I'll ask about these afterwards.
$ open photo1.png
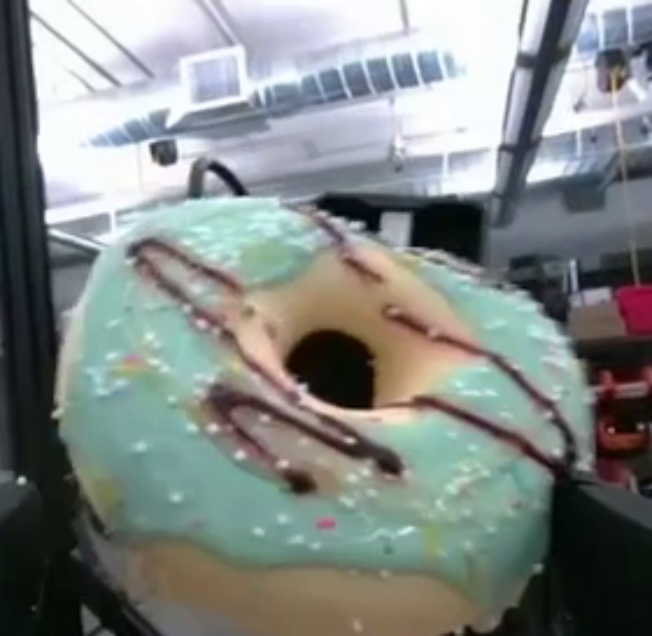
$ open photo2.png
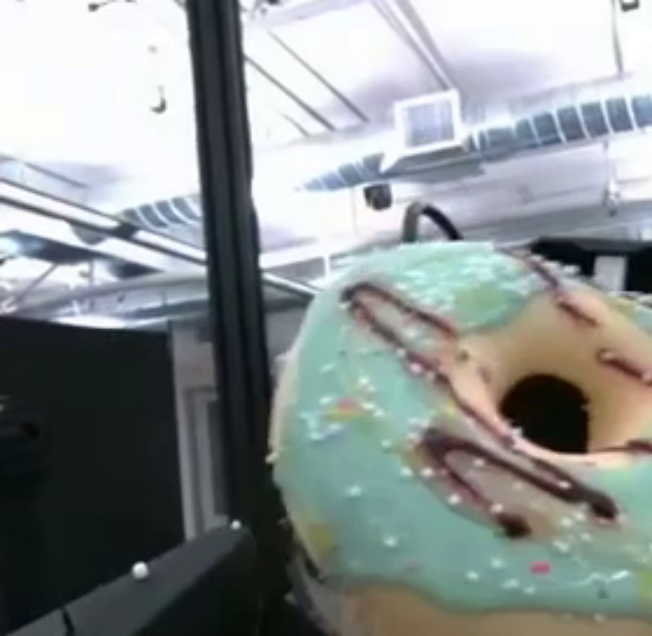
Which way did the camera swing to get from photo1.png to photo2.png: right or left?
left

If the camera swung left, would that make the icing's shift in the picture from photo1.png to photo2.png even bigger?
yes

